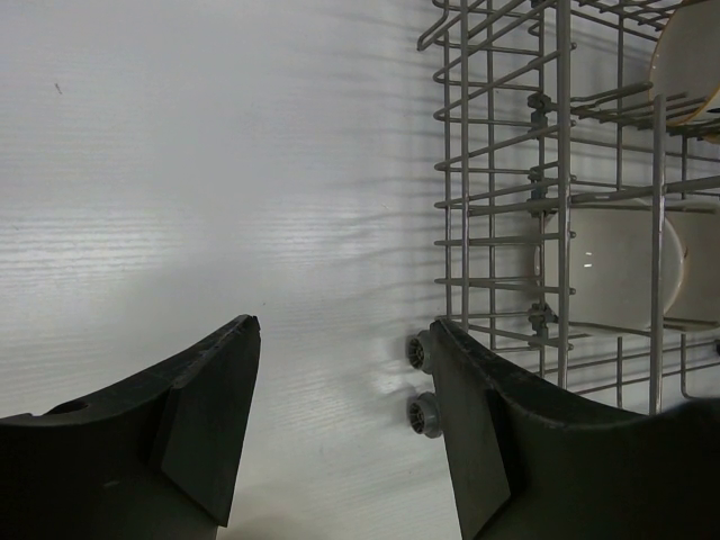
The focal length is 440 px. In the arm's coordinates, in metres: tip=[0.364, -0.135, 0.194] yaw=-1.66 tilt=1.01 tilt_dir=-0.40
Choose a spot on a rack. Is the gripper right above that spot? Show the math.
Rack: pixel (536, 185)
Going straight down, the gripper lands at: (247, 311)
Gap right in the picture ≈ 0.197 m
Gap up in the picture ≈ 0.092 m
Picture right, in the arm's axes = (cos(yaw), sin(yaw)) = (cos(-1.66), sin(-1.66)) = (-0.089, -0.996)
Picture up, in the arm's axes = (-sin(yaw), cos(yaw)) = (0.996, -0.089)
Move = gap right · picture right + gap up · picture up = 0.197 · (-0.089, -0.996) + 0.092 · (0.996, -0.089) = (0.074, -0.204) m
New position = tip + move = (0.364, -0.135) + (0.074, -0.204) = (0.438, -0.339) m
Length of the move = √(0.074² + (-0.204)²) = 0.217 m
Lined up (within 0.02 m)? 0.217 ≥ 0.02, so no
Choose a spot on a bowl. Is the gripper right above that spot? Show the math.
Bowl: pixel (686, 56)
Going straight down, the gripper lands at: (247, 311)
Gap right in the picture ≈ 0.347 m
Gap up in the picture ≈ 0.211 m
Picture right, in the arm's axes = (cos(yaw), sin(yaw)) = (cos(-1.66), sin(-1.66)) = (-0.089, -0.996)
Picture up, in the arm's axes = (-sin(yaw), cos(yaw)) = (0.996, -0.089)
Move = gap right · picture right + gap up · picture up = 0.347 · (-0.089, -0.996) + 0.211 · (0.996, -0.089) = (0.179, -0.364) m
New position = tip + move = (0.364, -0.135) + (0.179, -0.364) = (0.543, -0.499) m
Length of the move = √(0.179² + (-0.364)²) = 0.406 m
Lined up (within 0.02 m)? 0.406 ≥ 0.02, so no
